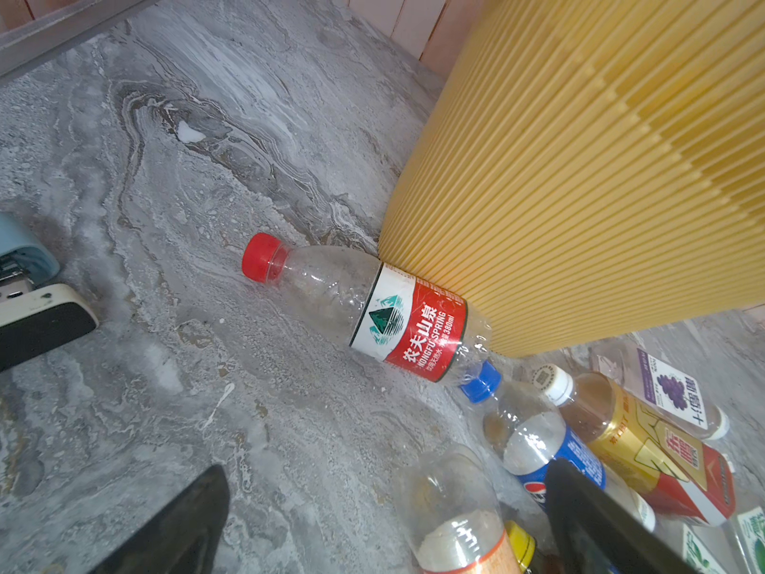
Q: Consider two claims. First: the stapler at (5, 319) is farther from the lens than the yellow cap at (521, 541). Second: the yellow cap at (521, 541) is farther from the lens than the stapler at (5, 319). Which one is correct, the second claim or the first claim? Format: JSON
A: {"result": "the second claim"}
Q: If someone viewed this photo upside down, would the stapler at (5, 319) look higher than the yellow cap at (521, 541) to them? Format: JSON
A: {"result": "no"}
Q: To help someone find the stapler at (5, 319), should I tell them to look left of the yellow cap at (521, 541) in the image? Format: JSON
A: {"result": "yes"}
Q: Sorting the stapler at (5, 319) and the yellow cap at (521, 541) by pixel row counted from the top, largest first, which ends up first in the list: the stapler at (5, 319) or the yellow cap at (521, 541)? Format: JSON
A: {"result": "the yellow cap"}
Q: Should a person facing the camera turn left to look at the yellow cap at (521, 541)? Format: JSON
A: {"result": "yes"}
